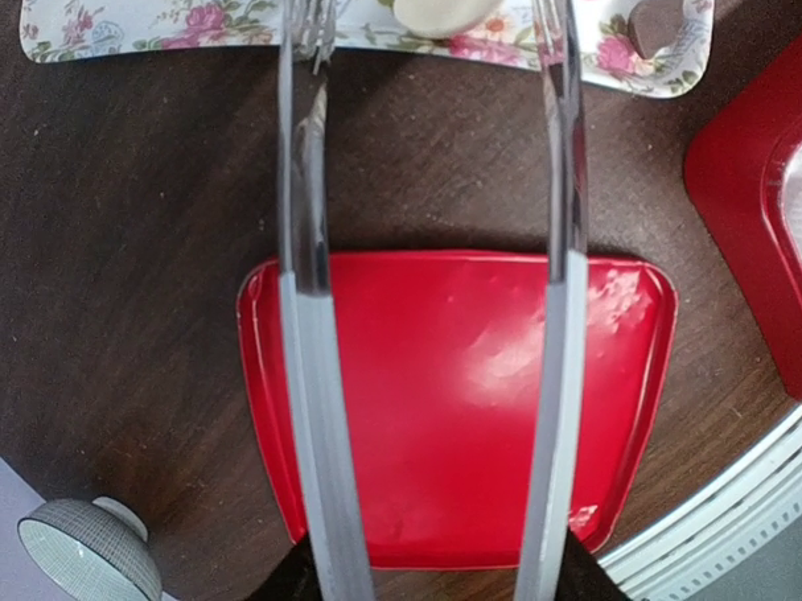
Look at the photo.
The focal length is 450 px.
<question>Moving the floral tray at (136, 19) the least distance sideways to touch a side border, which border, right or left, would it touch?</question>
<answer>left</answer>
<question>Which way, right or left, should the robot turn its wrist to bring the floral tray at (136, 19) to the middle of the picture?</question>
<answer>left</answer>
